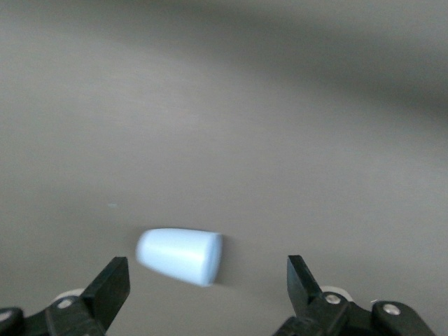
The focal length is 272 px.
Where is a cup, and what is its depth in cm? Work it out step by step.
Position in the image: (180, 255)
Edge pixels: (174, 278), (182, 229)
Apparent size = √((182 - 174)² + (278 - 229)²) = 50 px
Actual size ≈ 7.3 cm
Depth = focal length × actual size / apparent size = 272 × 7.3 / 50 = 39.7 cm
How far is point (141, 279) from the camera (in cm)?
45.6
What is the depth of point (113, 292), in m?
0.131
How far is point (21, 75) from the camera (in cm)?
48.1
